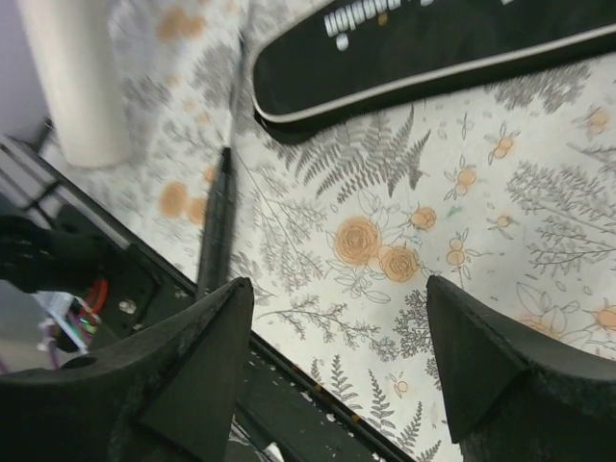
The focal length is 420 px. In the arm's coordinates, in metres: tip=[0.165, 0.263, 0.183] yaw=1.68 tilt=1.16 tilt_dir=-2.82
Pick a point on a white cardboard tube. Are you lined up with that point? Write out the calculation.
White cardboard tube: at (65, 23)
Spot straight below the gripper: (444, 311)
Error right in the image ~ -0.274 m
Error up in the image ~ 0.240 m
Image right, in the arm's axes = (cos(yaw), sin(yaw)) = (cos(1.68), sin(1.68)) = (-0.109, 0.994)
Image up, in the arm's axes = (-sin(yaw), cos(yaw)) = (-0.994, -0.109)
Move = error right * image right + error up * image up = -0.274 * (-0.109, 0.994) + 0.240 * (-0.994, -0.109) = (-0.209, -0.299) m
Target = tip + move = (0.165, 0.263) + (-0.209, -0.299) = (-0.044, -0.036) m
Distance to move = sqrt((-0.209)**2 + (-0.299)**2) = 0.365 m
Lined up (within 0.02 m)? 0.365 >= 0.02, so no
